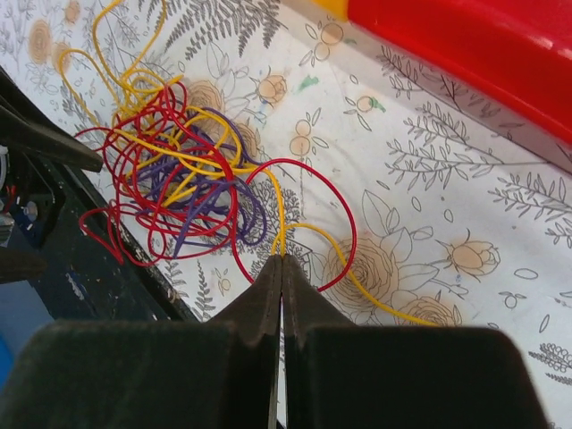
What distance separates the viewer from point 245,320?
0.080 meters

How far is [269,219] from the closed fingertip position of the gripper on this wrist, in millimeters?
66

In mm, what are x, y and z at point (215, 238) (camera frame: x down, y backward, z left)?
(13, -232, 47)

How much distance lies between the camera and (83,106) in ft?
0.971

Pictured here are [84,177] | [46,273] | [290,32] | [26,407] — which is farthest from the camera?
[46,273]

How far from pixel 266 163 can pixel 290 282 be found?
11.4 cm

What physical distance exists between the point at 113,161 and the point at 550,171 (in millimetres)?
284

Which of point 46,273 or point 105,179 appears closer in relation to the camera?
point 105,179

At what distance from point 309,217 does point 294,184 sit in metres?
0.021

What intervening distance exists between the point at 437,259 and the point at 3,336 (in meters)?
0.469

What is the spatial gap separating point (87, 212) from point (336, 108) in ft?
0.808

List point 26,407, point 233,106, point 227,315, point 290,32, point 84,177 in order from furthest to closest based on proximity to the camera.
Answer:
point 84,177 → point 233,106 → point 290,32 → point 227,315 → point 26,407

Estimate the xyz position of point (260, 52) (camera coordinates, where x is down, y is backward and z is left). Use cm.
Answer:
(-9.9, -20.8, 1.5)

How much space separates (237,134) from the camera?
216 mm

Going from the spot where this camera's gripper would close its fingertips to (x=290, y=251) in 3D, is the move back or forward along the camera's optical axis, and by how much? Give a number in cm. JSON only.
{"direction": "forward", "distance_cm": 5.7}

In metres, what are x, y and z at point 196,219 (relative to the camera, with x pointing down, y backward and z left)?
(0.001, -0.232, 0.060)

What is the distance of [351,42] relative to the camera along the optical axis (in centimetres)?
18.1

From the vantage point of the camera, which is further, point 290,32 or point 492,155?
point 290,32

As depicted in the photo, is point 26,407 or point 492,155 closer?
point 26,407

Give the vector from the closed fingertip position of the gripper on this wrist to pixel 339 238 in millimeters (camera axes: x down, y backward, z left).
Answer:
(-8, -41, -30)

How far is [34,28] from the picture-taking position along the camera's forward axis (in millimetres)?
326

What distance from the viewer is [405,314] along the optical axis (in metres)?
0.176

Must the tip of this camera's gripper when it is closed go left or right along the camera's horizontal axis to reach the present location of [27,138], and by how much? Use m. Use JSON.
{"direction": "left", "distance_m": 0.100}

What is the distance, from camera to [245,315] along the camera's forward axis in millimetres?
83

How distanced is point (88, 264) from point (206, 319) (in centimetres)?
14.3

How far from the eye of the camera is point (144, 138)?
24.2 cm

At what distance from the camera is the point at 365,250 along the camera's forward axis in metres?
0.184
